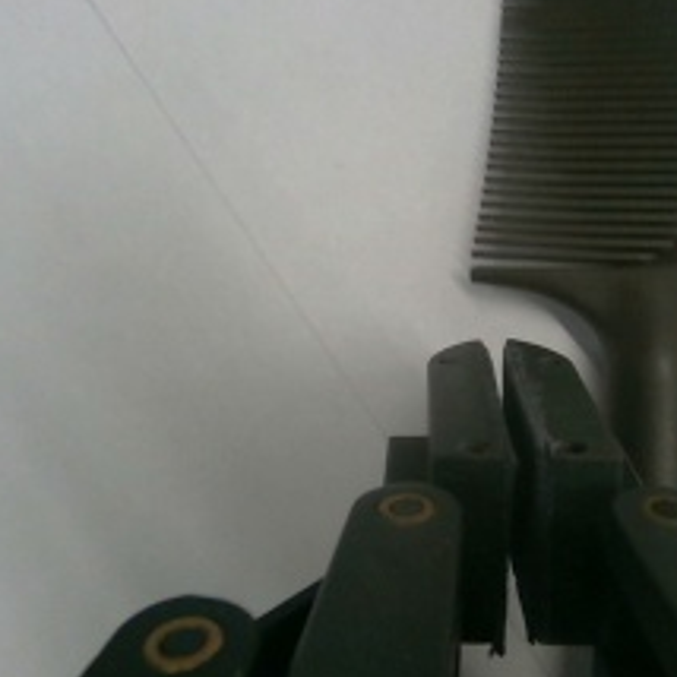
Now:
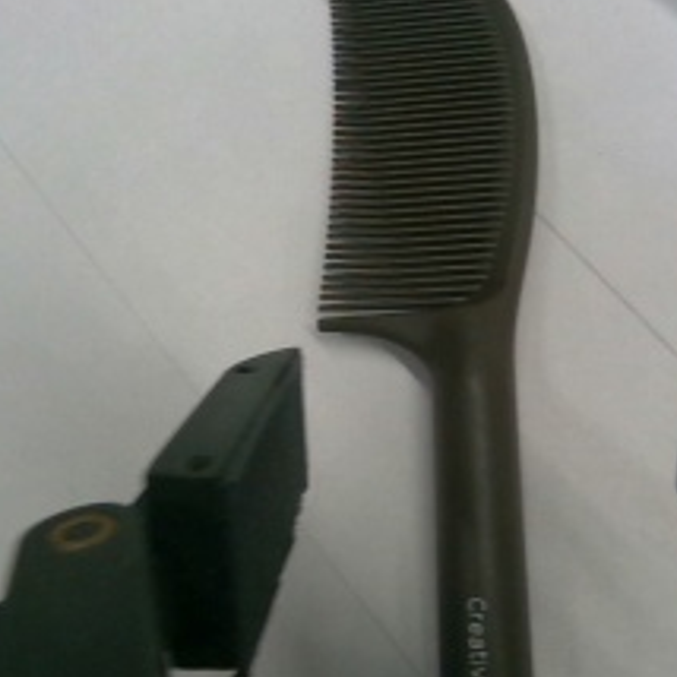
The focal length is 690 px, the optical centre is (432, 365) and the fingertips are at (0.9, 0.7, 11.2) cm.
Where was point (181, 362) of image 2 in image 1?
[303, 302]
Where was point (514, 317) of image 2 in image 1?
out of view
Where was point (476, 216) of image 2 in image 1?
[670, 166]
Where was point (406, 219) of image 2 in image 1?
[585, 159]
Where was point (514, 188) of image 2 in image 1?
out of view
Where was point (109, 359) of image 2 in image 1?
[221, 291]
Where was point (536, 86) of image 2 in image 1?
out of view
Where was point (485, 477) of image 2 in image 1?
[671, 480]
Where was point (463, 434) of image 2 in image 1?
[644, 423]
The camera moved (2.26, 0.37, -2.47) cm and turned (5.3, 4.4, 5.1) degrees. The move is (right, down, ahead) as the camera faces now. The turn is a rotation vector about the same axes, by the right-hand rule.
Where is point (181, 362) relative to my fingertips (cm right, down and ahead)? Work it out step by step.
Same point in image 1: (303, 302)
Lens distortion: small
Corrected for the turn = (303, 302) rotated by (-5.3, -4.4, -5.1) degrees = (245, 380)
Disparity in x = 245 - 181 = 64 px
Pixels from centre = 245 - 432 = -187 px
Depth = (focal length * move right - pixels from centre * move ahead) / disparity = (690 * 2.26 - (-187) * (-2.47)) / 64 = (1559.4 - 461.89) / 64 = 1097.51 / 64 = 17.1 cm
Right of the camera = (x - centre x) * depth / focal length = (181 - 432) * 17.1 / 690 = -6.2 cm
Down from the camera = (y - centre y) * depth / focal length = (362 - 365) * 17.1 / 690 = -0.1 cm
Offset = (right, down, depth) - fingertips = (-6.2, -0.1, 17.1) - (0.9, 0.7, 11.2) = (-7.1, -0.8, 5.9) cm
Between the fingers? no
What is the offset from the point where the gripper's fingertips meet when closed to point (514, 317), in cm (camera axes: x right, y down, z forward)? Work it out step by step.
Same point in image 1: out of view, so can't triangulate
Depth by eye ~ 15.9 cm
Right of the camera = (x - centre x) * depth / focal length = (514 - 432) * 15.9 / 690 = 1.9 cm
Down from the camera = (y - centre y) * depth / focal length = (317 - 365) * 15.9 / 690 = -1.1 cm
Offset = (right, down, depth) - fingertips = (1.9, -1.1, 15.9) - (0.9, 0.7, 11.2) = (1.0, -1.8, 4.7) cm
Between the fingers? no
